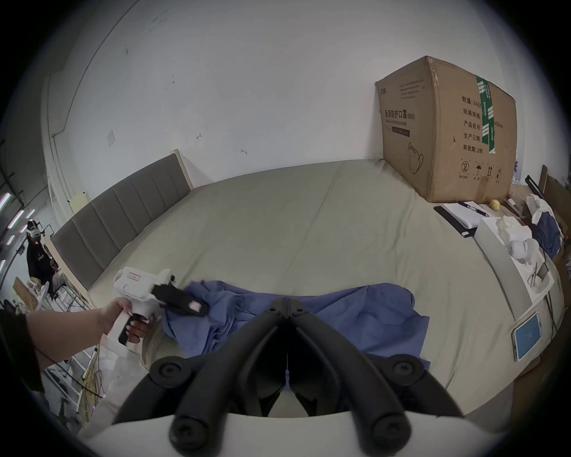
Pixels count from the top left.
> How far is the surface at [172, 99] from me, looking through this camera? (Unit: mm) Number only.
878
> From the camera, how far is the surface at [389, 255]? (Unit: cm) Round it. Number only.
33
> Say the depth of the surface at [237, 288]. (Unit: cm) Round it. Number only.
34
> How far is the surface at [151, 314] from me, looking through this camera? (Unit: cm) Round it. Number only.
26
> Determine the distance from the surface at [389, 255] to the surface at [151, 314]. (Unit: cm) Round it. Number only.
54
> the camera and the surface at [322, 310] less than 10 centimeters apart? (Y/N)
N
